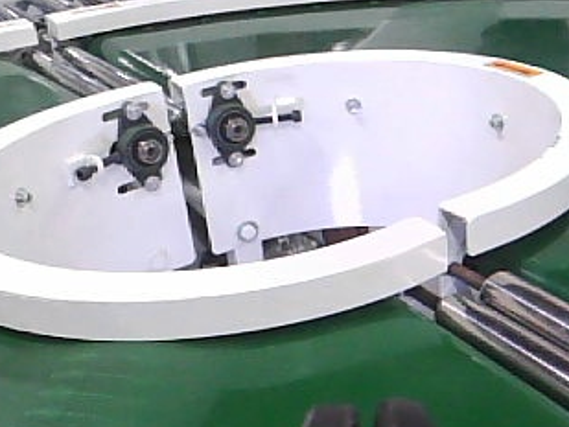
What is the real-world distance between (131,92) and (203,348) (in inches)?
21.00

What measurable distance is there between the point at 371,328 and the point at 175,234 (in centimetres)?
57.0

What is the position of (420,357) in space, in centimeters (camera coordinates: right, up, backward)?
(8.6, -9.2, -57.0)

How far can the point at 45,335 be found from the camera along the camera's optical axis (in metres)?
0.652

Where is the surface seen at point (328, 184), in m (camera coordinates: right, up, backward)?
(0.057, 0.036, -1.168)

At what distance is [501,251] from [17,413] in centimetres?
36.3

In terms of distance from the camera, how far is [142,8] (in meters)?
1.606

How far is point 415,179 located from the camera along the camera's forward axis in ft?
3.671

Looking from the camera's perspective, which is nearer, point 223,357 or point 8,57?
point 223,357

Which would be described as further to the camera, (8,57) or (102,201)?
(8,57)

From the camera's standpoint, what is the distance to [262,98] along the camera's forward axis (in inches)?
44.74

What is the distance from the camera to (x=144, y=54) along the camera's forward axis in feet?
4.766

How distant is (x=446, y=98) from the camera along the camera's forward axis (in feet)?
3.490

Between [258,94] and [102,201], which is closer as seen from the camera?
[102,201]

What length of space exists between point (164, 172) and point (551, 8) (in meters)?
0.711

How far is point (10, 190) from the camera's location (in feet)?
3.096

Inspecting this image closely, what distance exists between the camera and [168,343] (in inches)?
24.39

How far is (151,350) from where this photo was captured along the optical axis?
61.4 cm

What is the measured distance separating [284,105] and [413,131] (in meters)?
0.163

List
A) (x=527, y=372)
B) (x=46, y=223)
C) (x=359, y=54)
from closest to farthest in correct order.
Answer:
(x=527, y=372), (x=46, y=223), (x=359, y=54)

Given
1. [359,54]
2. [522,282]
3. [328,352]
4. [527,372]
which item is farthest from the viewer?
[359,54]

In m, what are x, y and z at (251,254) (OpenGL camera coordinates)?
(-0.043, -0.055, -1.213)

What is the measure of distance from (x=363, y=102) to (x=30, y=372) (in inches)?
24.66
